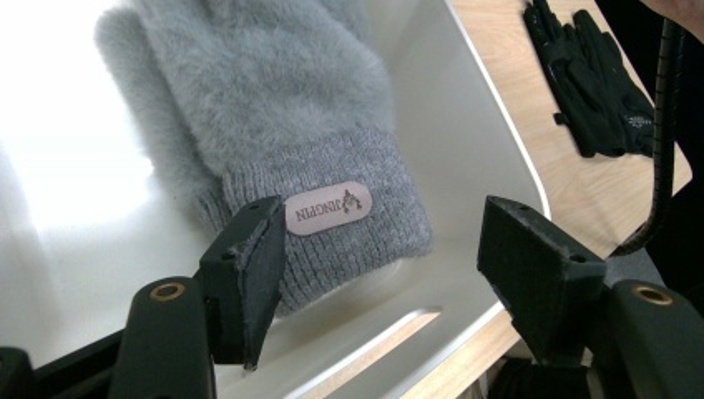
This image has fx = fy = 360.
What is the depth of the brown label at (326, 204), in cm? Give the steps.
Real size: about 1.7 cm
Edge pixels: (322, 188), (333, 227)
Size in pixels = sqrt((333 - 322)^2 + (227 - 188)^2) = 41 px
Depth = focal length * real size / size in pixels = 360 * 1.7 / 41 = 14.9 cm
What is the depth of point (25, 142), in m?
0.156
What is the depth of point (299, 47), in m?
0.162
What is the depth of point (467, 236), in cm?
19.2
